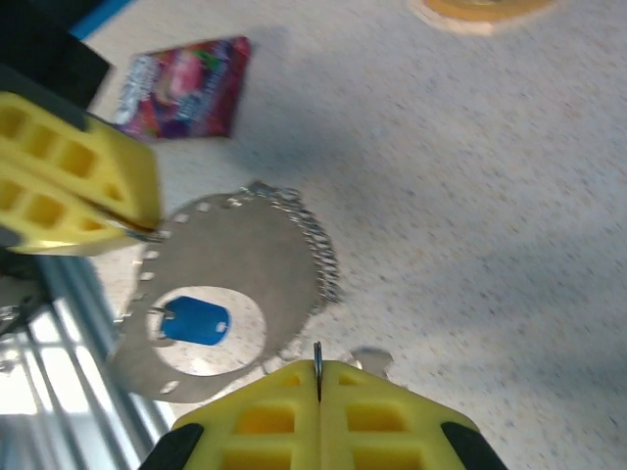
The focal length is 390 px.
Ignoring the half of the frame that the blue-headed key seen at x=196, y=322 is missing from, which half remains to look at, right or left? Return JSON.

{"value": "left"}

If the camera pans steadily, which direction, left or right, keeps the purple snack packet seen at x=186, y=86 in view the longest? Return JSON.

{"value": "left"}

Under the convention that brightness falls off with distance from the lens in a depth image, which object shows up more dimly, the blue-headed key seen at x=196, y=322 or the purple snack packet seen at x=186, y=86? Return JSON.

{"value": "the purple snack packet"}

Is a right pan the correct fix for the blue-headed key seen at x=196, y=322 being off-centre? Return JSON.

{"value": "no"}

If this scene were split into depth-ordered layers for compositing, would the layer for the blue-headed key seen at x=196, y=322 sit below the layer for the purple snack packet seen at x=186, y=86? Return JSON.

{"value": "no"}

